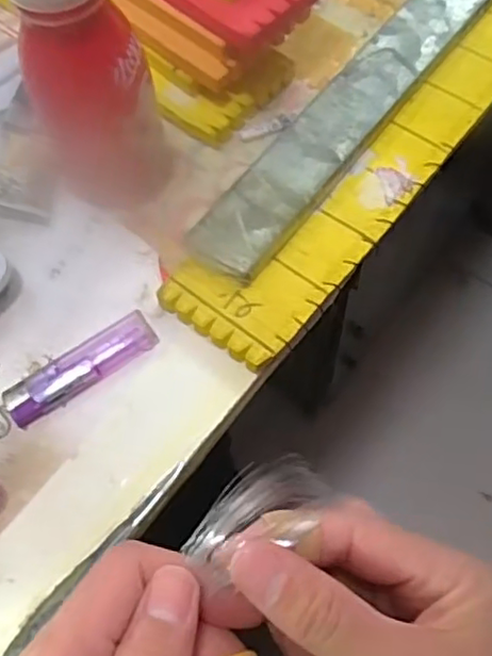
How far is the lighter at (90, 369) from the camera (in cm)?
32.0
